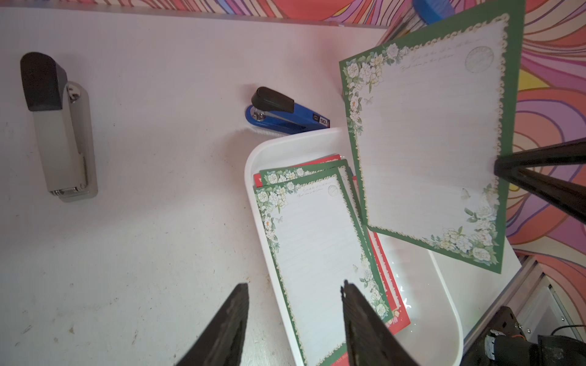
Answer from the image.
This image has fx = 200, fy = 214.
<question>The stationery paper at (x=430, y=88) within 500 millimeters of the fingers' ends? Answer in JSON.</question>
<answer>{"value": true}</answer>
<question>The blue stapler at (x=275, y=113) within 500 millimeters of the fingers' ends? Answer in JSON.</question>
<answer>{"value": true}</answer>
